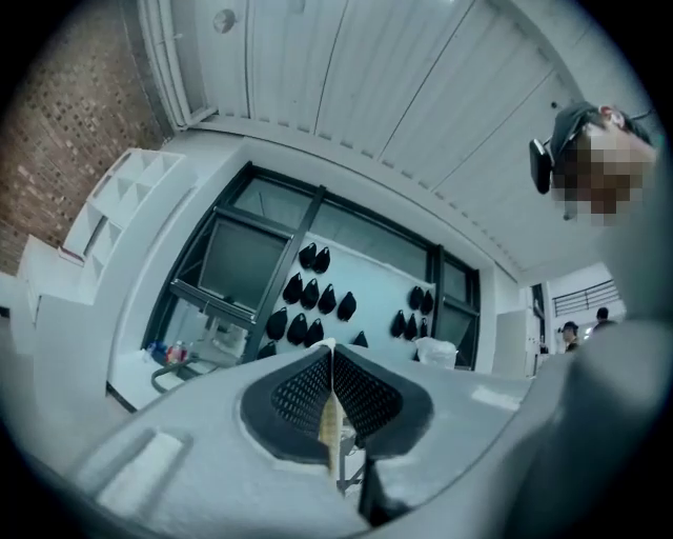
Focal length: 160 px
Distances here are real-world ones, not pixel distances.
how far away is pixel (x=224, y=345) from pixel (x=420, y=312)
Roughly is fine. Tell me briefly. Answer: Just about 2.0 m.
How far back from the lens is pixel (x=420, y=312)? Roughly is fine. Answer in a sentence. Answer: I'd say 1.6 m.
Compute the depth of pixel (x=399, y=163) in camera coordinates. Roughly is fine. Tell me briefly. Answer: Approximately 1.5 m.
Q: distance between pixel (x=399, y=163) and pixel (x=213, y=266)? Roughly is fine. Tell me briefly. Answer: Just about 2.2 m.
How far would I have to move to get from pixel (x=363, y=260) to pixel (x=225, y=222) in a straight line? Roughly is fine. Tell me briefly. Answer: Straight line: 1.5 m.
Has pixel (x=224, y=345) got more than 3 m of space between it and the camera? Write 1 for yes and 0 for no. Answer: 0
